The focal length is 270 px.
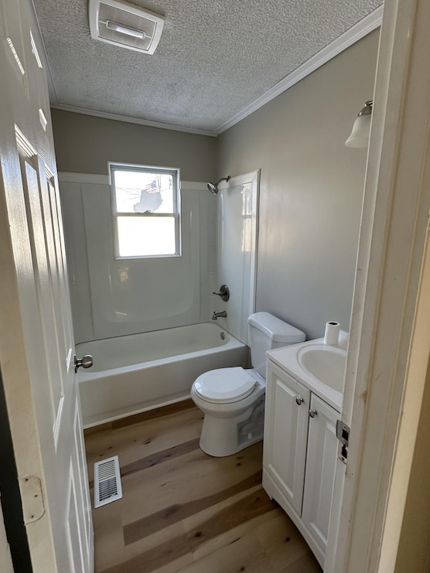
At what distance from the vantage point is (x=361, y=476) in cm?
66

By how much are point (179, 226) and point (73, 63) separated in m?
1.54

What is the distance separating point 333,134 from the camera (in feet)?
4.84

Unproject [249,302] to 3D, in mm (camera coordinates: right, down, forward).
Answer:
(311, 135, 2427)

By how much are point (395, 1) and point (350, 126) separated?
1.03 m

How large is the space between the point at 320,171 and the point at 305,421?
4.49ft

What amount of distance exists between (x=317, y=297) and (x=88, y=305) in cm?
208

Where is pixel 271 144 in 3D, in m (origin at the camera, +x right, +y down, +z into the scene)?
(0.43, -1.08, 1.95)

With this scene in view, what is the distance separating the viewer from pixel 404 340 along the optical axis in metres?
0.54

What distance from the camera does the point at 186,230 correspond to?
285 centimetres

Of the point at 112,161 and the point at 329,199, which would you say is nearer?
the point at 329,199

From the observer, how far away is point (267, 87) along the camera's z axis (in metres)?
1.80

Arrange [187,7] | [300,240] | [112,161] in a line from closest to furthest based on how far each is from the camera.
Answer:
[187,7] < [300,240] < [112,161]

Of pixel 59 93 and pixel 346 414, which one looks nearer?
pixel 346 414

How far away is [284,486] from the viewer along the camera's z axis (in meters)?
1.43

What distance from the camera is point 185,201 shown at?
276 centimetres

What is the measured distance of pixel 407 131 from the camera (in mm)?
486

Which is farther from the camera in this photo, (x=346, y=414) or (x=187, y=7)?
(x=187, y=7)

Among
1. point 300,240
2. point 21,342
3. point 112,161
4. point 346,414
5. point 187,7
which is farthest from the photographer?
point 112,161

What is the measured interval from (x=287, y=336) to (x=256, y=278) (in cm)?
68

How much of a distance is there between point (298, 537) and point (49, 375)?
4.99ft

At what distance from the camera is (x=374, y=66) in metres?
1.24

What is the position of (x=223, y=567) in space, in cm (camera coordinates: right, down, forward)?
(4, 125, 127)
